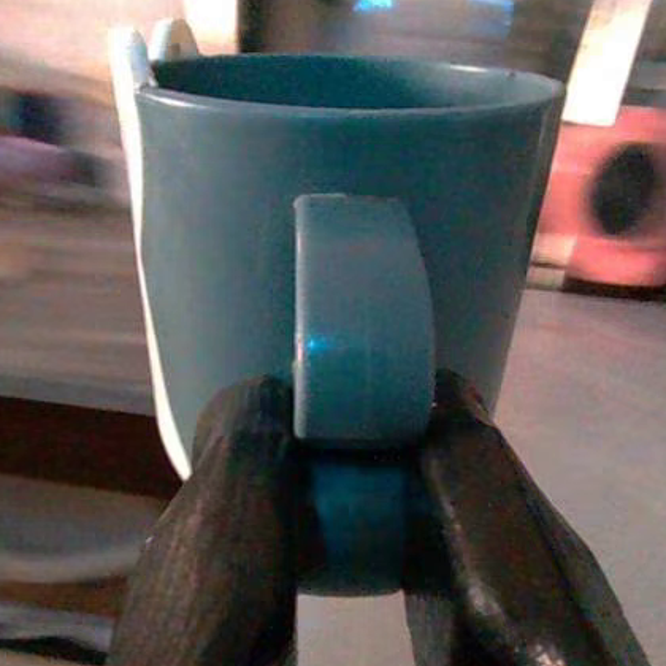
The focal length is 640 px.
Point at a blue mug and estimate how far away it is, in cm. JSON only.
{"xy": [335, 206], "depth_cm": 8.6}
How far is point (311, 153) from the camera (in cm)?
8.6
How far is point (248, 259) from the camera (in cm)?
9.6
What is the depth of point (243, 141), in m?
0.09
